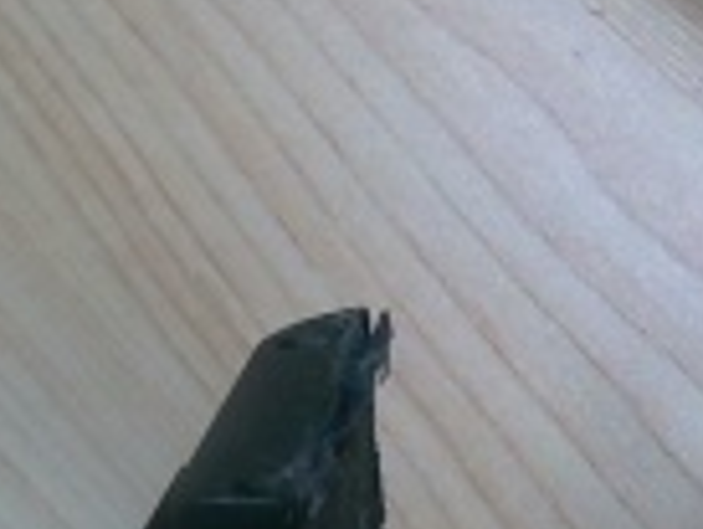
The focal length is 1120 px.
Is it the case that the spot at pixel [110, 64] lies farther from the camera than the spot at pixel [397, 356]? Return a boolean. -> True
How far away from the viewer does the spot at pixel [212, 218] sit? (Unit: centimetres) Leave out the unit. -> 18.5
Estimate the true distance between the spot at pixel [392, 84] and the spot at pixel [587, 12]. (Unit: centimetres) Leave out the unit. -> 3.3
What is the depth value of the spot at pixel [125, 418]? (Unit: centimetres) Leave out the unit. -> 17.7
the spot at pixel [392, 84] further than 23 centimeters from cam
Return a boolean. -> False
